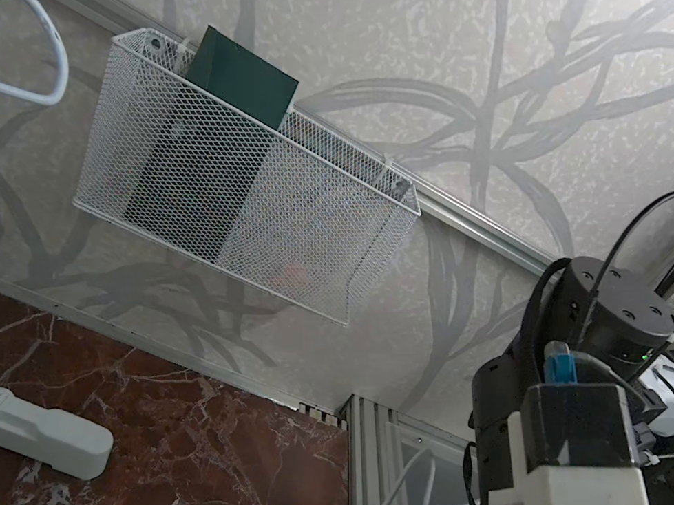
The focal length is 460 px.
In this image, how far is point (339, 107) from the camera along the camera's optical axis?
0.59 metres

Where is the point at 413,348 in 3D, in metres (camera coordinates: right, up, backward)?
(0.129, -0.151, -0.759)

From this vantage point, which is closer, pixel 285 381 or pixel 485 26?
pixel 485 26

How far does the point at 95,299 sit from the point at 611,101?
770 mm

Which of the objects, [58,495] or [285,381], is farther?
[285,381]

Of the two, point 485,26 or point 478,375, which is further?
point 485,26

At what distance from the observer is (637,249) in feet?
2.19

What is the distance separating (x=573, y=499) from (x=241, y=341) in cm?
66.8

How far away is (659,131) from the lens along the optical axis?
59.3 cm

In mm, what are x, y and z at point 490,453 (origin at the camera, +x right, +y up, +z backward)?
(83, -102, -241)

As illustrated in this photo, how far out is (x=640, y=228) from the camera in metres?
0.65

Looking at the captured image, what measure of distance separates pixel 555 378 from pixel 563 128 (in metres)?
0.52

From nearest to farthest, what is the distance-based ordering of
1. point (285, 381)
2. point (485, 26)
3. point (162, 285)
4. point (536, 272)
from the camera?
point (485, 26), point (536, 272), point (162, 285), point (285, 381)

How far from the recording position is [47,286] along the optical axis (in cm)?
71.5

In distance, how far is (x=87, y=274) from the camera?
2.313ft

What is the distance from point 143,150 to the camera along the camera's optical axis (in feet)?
1.66

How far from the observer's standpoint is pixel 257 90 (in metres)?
0.53

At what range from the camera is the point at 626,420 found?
140 mm

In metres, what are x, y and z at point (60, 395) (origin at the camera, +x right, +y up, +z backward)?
(-0.323, -0.159, -0.560)

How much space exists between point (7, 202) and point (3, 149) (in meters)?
0.07

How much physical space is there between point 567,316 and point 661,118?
20.03 inches

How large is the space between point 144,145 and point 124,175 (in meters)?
0.04

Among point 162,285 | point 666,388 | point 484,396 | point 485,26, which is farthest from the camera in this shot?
point 162,285
